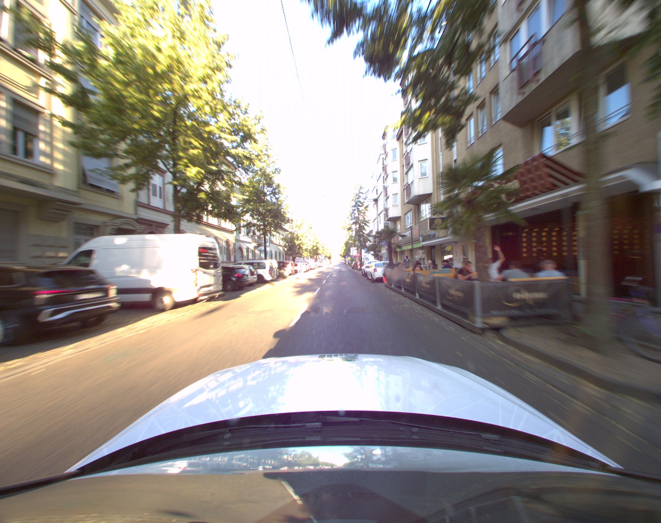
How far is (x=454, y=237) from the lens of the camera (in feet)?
20.8

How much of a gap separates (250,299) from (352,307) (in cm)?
488

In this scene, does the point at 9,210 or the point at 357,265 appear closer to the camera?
the point at 9,210

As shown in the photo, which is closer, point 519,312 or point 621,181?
point 519,312

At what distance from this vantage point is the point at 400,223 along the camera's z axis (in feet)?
97.4

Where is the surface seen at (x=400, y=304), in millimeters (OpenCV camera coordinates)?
(2259, 1518, 8578)

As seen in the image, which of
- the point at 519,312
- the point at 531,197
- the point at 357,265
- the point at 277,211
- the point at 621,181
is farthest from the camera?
the point at 357,265

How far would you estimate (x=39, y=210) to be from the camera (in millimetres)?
10133

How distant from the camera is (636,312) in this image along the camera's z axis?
3.37 m

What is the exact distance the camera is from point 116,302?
6.34 meters

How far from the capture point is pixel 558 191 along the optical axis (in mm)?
7009

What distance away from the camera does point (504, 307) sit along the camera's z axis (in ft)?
16.5

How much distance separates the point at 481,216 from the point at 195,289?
28.8 ft

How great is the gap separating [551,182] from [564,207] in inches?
38.3

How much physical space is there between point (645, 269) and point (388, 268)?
1043 centimetres

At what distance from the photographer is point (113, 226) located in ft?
42.7

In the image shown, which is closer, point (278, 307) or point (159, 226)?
point (278, 307)

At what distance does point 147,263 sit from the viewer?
840 cm

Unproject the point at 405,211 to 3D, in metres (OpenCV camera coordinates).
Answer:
(7.82, -5.36, 27.42)

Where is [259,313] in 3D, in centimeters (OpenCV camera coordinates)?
(-234, 164, 766)

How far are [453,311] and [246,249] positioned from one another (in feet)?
99.6

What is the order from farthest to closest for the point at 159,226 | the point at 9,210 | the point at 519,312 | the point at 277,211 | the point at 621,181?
the point at 277,211
the point at 159,226
the point at 9,210
the point at 621,181
the point at 519,312

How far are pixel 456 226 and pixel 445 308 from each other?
2340 millimetres
